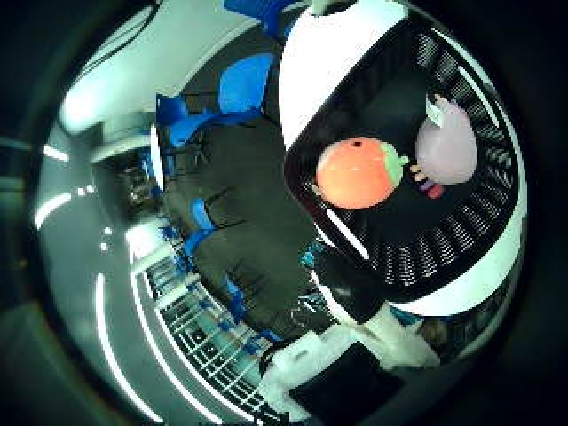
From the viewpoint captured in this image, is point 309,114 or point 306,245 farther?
point 306,245

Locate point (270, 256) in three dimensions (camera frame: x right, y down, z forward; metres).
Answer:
(-0.153, 0.640, 1.810)

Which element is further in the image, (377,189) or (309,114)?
(309,114)

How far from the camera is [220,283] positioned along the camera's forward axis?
3.73 metres

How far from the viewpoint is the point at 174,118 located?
0.90 m

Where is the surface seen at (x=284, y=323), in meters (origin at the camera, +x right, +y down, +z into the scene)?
(0.076, 2.650, 2.541)

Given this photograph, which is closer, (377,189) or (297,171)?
(377,189)

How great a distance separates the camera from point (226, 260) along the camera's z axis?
2.73m

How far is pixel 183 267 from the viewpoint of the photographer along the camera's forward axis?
4310 mm

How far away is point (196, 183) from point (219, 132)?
50.75 inches

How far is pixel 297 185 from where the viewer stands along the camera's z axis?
19.5 cm

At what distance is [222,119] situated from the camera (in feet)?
1.74

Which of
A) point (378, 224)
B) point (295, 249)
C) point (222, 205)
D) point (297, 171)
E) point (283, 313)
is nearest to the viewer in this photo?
point (297, 171)

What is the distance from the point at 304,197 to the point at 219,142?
1883 millimetres

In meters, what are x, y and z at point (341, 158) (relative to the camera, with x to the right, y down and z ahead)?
(0.073, -0.063, 0.148)

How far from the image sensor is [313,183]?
0.22 meters

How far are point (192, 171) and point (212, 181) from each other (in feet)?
2.52

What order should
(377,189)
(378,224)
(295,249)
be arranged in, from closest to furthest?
(377,189) < (378,224) < (295,249)

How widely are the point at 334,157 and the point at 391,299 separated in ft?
0.75

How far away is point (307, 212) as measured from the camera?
6.82 inches

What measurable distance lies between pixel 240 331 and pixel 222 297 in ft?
4.82

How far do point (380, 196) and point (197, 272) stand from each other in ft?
22.99

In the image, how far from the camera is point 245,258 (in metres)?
2.20
